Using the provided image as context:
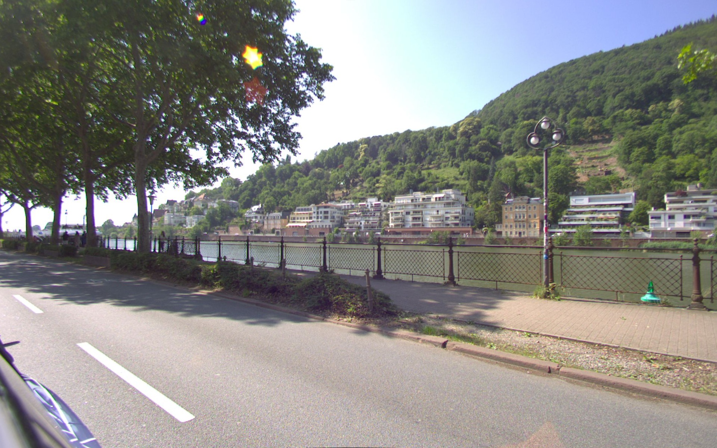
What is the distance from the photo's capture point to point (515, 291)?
9.07 m

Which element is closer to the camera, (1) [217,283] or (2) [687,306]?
(2) [687,306]

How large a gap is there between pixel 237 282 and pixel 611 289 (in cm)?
863

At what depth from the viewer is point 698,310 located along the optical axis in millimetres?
6682

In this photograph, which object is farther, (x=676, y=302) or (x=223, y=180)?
(x=223, y=180)

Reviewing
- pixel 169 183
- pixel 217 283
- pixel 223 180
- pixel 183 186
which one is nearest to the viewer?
pixel 217 283

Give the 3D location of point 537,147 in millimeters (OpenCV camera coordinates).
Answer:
(4115, -1635, 8298)

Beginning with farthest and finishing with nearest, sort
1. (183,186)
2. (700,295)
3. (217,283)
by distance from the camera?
(183,186)
(217,283)
(700,295)

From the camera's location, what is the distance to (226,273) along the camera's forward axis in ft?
33.1

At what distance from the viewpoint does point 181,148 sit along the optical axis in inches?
1134

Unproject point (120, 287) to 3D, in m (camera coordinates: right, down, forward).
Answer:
(-6.89, 1.87, 11.04)

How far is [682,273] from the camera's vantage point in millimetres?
6976

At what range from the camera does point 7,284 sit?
35.9 ft

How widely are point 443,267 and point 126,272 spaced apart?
40.9ft

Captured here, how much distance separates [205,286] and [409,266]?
19.6 feet

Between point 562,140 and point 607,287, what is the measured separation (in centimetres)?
314

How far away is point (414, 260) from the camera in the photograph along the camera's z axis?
1097 centimetres

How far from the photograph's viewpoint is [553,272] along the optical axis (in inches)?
330

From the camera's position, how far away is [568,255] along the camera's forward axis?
8211 millimetres

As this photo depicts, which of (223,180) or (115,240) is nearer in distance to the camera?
(223,180)

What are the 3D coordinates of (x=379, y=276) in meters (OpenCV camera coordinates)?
(0.83, 1.63, 11.73)

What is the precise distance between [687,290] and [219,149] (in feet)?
82.9

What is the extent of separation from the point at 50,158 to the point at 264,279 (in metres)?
33.2
